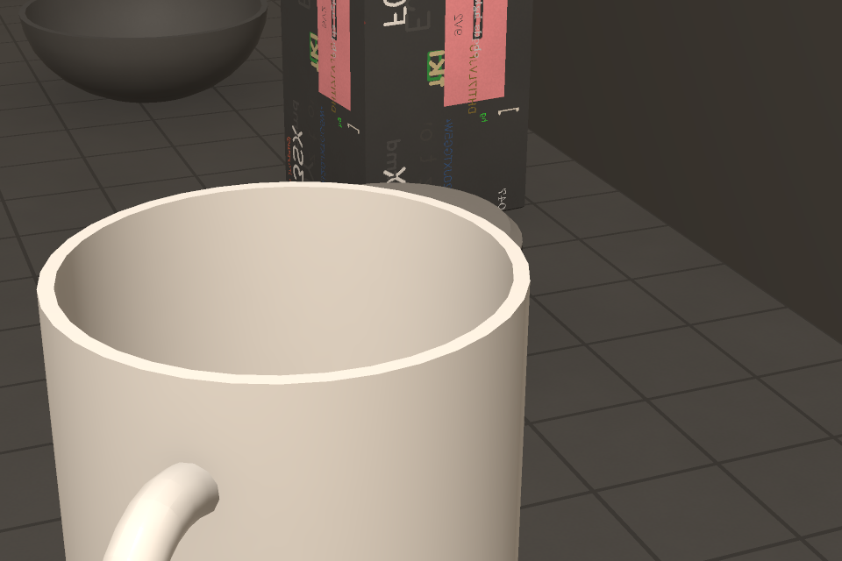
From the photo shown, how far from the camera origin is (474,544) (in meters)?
0.27

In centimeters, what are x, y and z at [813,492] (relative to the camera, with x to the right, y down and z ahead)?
(10.8, 5.8, 41.0)

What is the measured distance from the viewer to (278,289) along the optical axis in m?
0.33

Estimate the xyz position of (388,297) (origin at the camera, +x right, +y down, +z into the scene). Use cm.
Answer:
(-0.7, 0.4, 32.2)

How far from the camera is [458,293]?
1.013 feet

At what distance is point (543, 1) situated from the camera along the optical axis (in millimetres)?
1264

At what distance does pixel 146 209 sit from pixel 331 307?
0.05 meters

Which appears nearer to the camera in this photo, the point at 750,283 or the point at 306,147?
the point at 750,283

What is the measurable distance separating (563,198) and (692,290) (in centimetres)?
9.7

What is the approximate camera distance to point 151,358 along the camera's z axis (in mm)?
316

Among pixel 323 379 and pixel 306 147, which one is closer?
pixel 323 379

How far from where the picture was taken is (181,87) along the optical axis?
2.304ft

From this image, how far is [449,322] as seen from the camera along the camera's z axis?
1.029 feet

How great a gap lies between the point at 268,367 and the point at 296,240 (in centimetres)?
3.1

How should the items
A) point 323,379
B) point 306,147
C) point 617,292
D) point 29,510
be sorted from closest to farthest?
point 323,379 → point 29,510 → point 617,292 → point 306,147

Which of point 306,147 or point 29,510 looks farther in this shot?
point 306,147

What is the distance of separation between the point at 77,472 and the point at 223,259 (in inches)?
2.76

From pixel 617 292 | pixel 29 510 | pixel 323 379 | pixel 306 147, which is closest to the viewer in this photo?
pixel 323 379

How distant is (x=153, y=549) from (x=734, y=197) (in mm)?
856

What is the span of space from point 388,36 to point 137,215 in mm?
253

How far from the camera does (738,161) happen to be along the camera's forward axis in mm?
1025

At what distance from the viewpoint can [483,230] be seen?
295mm

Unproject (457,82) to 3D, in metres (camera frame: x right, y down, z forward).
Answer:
(0.014, -0.075, 0.561)
